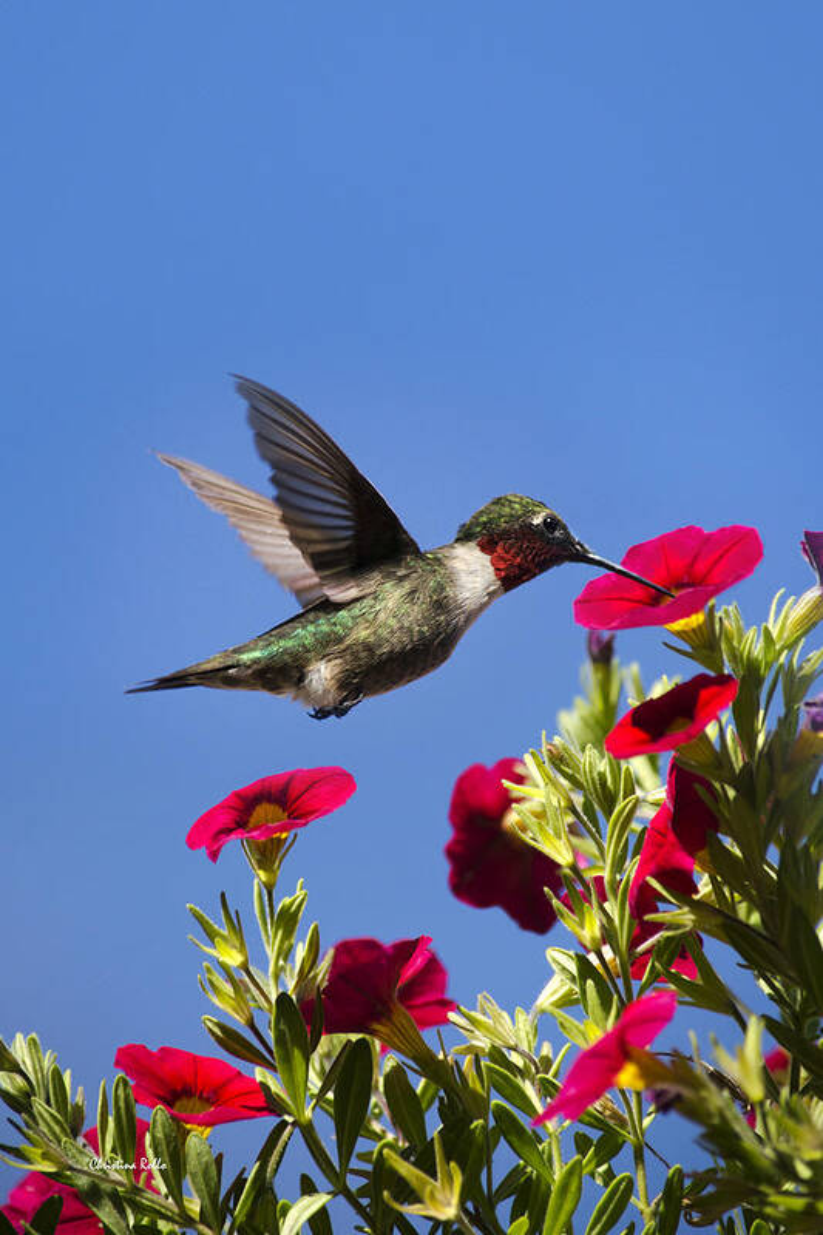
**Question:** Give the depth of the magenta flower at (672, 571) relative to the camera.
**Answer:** 262 mm.

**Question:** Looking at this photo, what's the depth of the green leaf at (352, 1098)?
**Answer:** 251 mm.

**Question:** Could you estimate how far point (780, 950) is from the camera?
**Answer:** 236 mm.

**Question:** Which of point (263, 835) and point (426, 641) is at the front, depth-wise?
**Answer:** Point (263, 835).

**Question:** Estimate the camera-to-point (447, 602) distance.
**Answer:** 354 mm.

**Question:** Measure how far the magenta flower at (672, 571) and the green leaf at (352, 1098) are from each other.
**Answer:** 86 mm.

